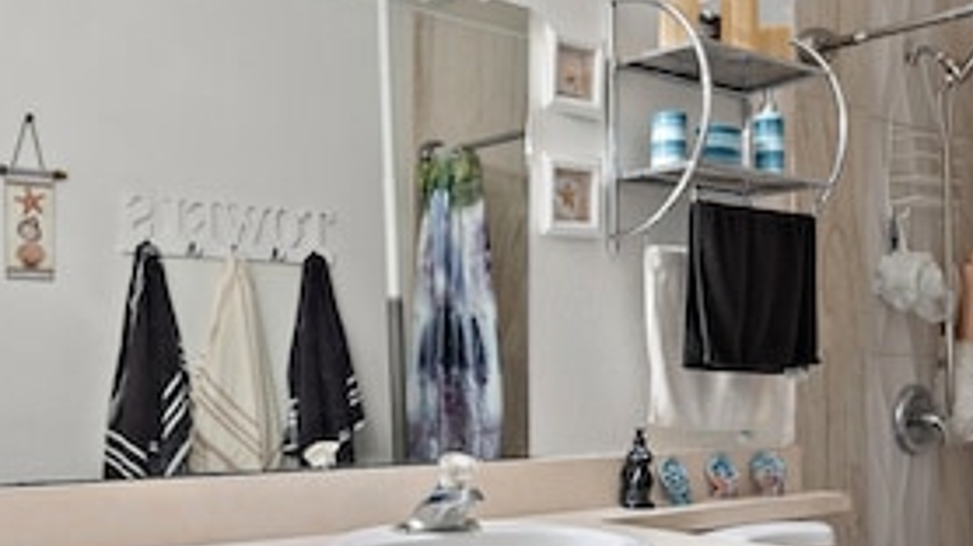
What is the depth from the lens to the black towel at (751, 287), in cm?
231.6
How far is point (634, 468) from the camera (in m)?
2.15
